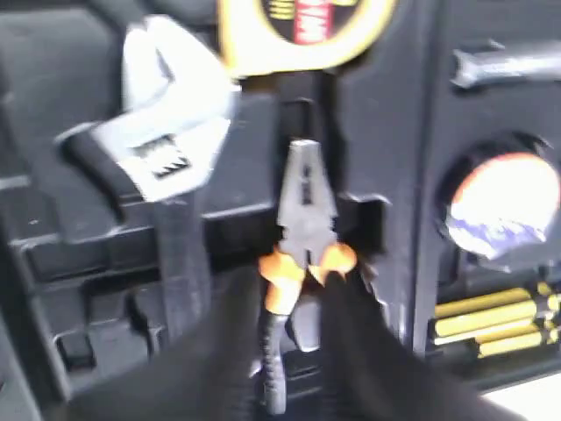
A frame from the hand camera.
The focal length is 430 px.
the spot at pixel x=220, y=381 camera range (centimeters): 6.4
